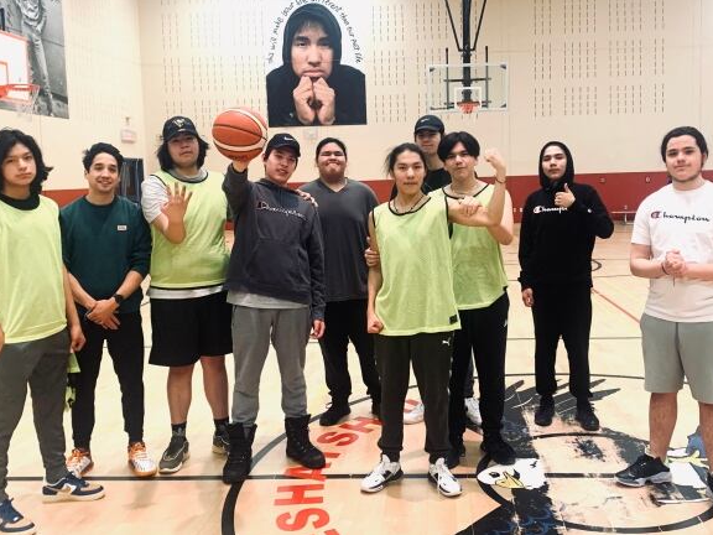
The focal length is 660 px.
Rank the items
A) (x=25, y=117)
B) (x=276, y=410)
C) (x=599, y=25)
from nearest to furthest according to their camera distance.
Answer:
(x=276, y=410) → (x=25, y=117) → (x=599, y=25)

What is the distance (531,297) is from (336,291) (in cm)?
115

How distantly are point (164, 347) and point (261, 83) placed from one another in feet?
41.4

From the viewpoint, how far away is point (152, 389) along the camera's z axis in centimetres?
493

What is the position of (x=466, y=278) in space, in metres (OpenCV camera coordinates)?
(0.55, 0.05, 3.27)

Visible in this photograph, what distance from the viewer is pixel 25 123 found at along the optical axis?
36.7ft

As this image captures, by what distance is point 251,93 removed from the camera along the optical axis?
15.1m

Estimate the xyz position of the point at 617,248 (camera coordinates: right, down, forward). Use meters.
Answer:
(4.93, -0.36, 12.22)

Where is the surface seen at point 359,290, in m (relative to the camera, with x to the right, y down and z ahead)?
(0.02, 0.13, 3.88)

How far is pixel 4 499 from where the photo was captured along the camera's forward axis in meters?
2.99

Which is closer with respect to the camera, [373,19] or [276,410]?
[276,410]

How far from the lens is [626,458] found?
337 centimetres

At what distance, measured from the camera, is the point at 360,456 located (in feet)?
11.8

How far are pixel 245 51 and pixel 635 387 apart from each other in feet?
42.0

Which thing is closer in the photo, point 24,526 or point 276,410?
point 24,526

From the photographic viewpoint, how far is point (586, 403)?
385 centimetres

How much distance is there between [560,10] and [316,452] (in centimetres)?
1385

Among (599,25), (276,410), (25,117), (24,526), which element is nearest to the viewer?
(24,526)

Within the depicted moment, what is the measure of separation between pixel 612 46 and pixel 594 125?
5.83 feet

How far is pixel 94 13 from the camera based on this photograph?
13592 millimetres

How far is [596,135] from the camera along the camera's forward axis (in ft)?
48.4

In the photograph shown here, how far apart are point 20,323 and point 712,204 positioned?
2.94 m
